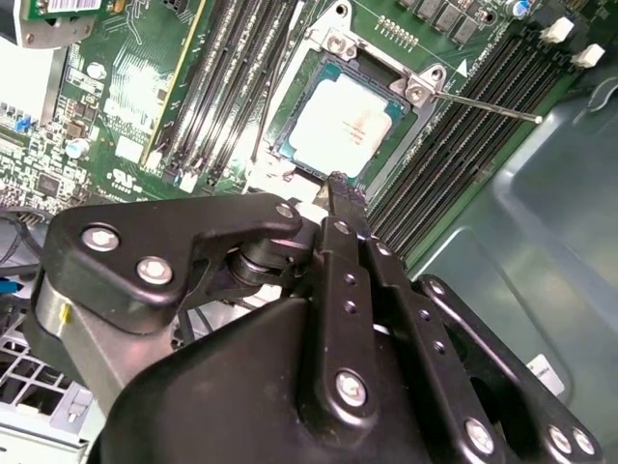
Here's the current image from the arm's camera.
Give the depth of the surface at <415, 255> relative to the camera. approx. 243mm
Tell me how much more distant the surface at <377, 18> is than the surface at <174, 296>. approx. 108mm
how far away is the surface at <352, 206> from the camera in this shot approx. 147mm
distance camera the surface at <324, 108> approx. 190mm
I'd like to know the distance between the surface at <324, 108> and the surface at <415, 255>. approx. 111mm
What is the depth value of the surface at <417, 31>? approx. 180mm
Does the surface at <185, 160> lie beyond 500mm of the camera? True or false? false
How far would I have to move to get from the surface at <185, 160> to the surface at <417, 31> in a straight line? approx. 133mm
